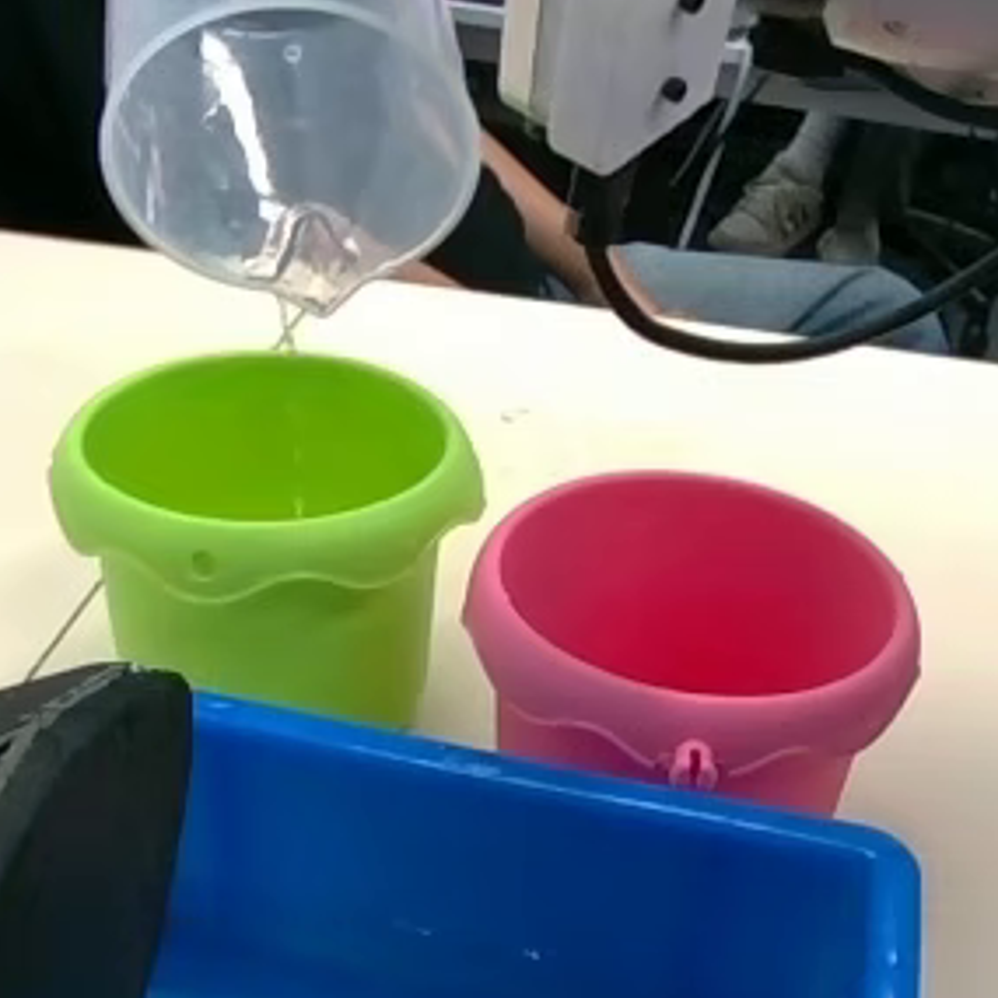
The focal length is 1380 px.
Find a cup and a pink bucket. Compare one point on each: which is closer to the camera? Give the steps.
Cup: pixel (299, 569), depth ≈ 32.8 cm
Pink bucket: pixel (677, 628), depth ≈ 38.1 cm
Compare the depths: 32.8 < 38.1
Closer: cup
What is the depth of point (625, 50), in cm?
23.2
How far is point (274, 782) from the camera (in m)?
0.286
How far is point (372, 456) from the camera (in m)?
0.404
